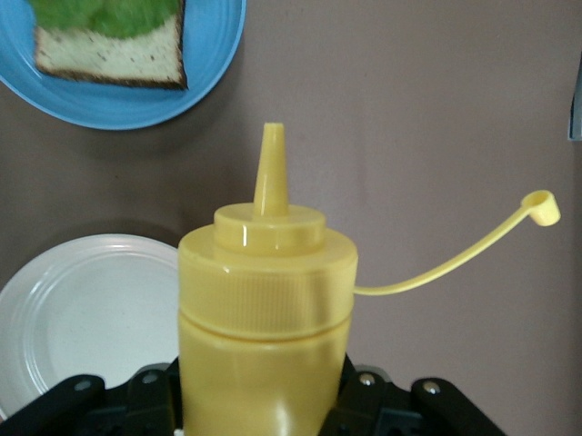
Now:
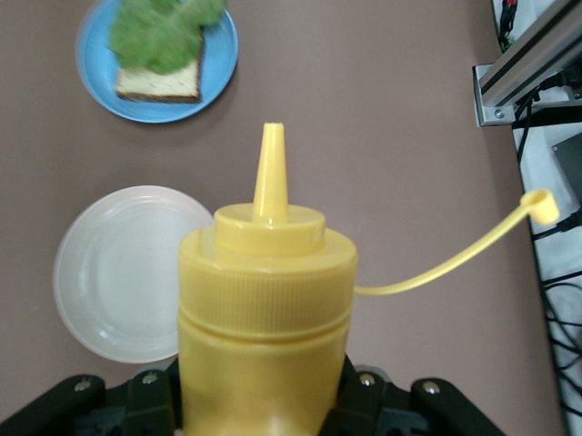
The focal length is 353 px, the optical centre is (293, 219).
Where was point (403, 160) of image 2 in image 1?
[469, 188]
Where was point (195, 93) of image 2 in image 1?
[176, 76]
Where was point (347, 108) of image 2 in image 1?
[405, 108]
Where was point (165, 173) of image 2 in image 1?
[135, 201]
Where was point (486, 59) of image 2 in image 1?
out of view
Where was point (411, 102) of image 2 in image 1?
[491, 103]
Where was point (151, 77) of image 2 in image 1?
[97, 42]
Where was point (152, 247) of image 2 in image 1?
[127, 312]
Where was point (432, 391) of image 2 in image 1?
on the gripper
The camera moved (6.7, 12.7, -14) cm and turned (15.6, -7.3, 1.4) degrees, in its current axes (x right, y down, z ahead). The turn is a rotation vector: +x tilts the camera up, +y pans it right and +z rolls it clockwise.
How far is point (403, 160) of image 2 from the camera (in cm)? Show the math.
In image 1: (469, 188)
Lens distortion: small
With the camera's turn undone = (469, 188) rotated by (-15.6, 7.3, -1.4) degrees = (532, 281)
Parallax in x = 532 - 403 = 129 px
Pixels from centre = 532 - 293 = 239 px
Depth = (focal length * move right - pixels from centre * move ahead) / parallax = (353 * 6.7 - 239 * (-14)) / 129 = (2365.1 - (-3346)) / 129 = 5711.1 / 129 = 44.3 cm
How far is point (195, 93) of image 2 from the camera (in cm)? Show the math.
In image 1: (176, 76)
Lens distortion: small
With the camera's turn undone = (176, 76) rotated by (-15.6, 7.3, -1.4) degrees = (228, 184)
Parallax in y = 184 - 93 = 91 px
Pixels from centre = 184 - 219 = -35 px
Depth = (focal length * move down - pixels from centre * move ahead) / parallax = (353 * 12.7 - (-35) * (-14)) / 91 = (4483.1 - 490) / 91 = 3993.1 / 91 = 43.9 cm
